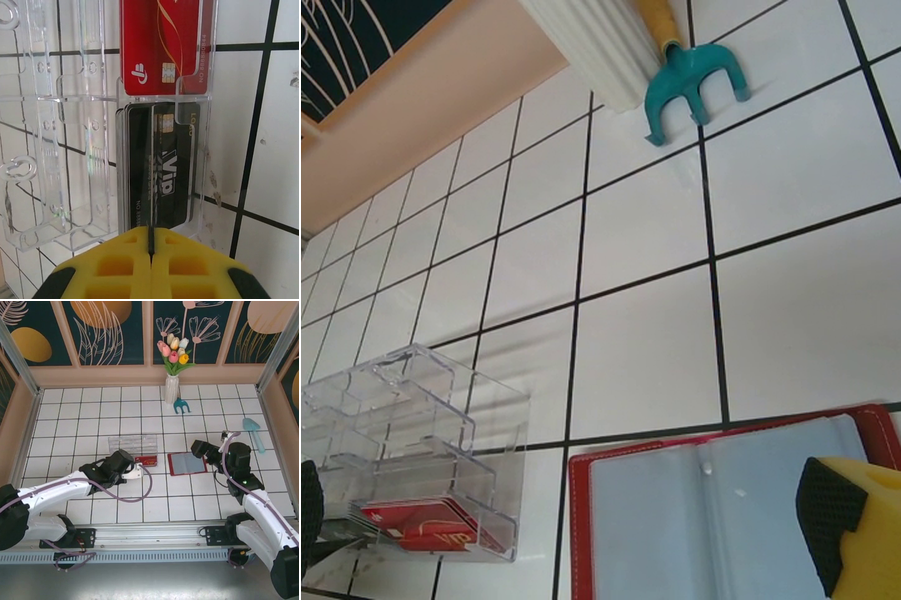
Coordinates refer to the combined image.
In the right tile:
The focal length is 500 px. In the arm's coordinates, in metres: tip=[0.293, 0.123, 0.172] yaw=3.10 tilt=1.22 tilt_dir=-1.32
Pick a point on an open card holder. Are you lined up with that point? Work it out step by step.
Open card holder: pixel (716, 513)
Where the gripper would land if lowered straight down: (810, 582)
Gap right in the picture: about -0.030 m
Gap up in the picture: about 0.031 m
Picture right, in the arm's axes = (cos(yaw), sin(yaw)) = (cos(3.10), sin(3.10)) = (-0.999, 0.042)
Picture up, in the arm's axes = (-sin(yaw), cos(yaw)) = (-0.042, -0.999)
Move = gap right * picture right + gap up * picture up = -0.030 * (-0.999, 0.042) + 0.031 * (-0.042, -0.999) = (0.029, -0.032) m
New position = tip + move = (0.293, 0.123) + (0.029, -0.032) = (0.322, 0.091) m
Distance to move = sqrt(0.029^2 + (-0.032)^2) = 0.043 m
Lined up (within 0.02 m)? 0.043 >= 0.02, so no
